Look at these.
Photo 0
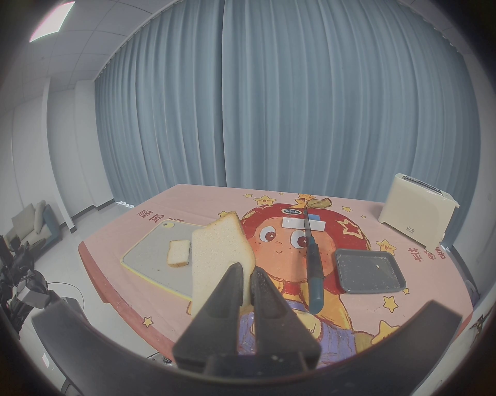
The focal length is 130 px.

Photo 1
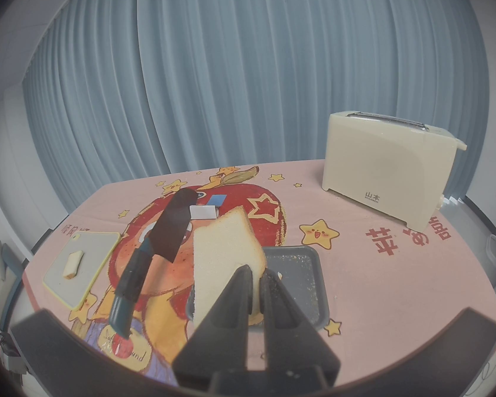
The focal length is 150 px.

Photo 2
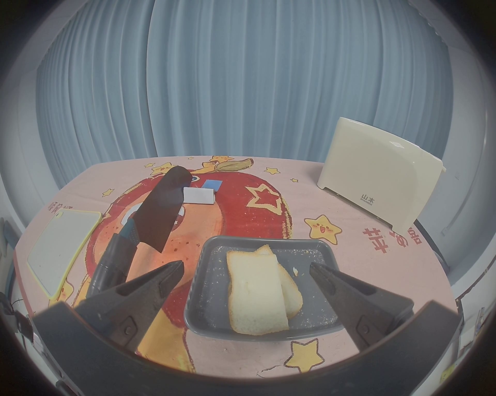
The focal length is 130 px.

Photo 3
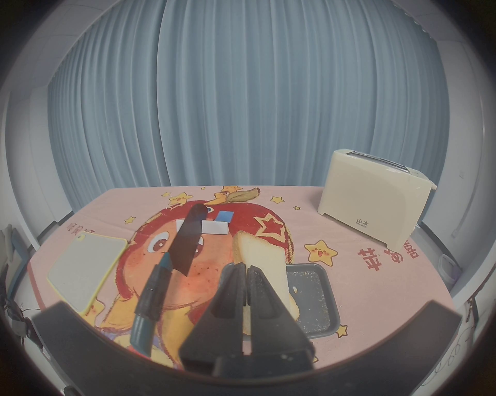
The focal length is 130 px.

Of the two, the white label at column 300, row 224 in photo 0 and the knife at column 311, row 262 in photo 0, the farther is the white label.
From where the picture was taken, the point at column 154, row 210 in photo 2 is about fourteen centimetres away.
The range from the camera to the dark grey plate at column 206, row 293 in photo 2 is eleven centimetres.
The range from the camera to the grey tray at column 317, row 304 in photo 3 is fourteen centimetres.
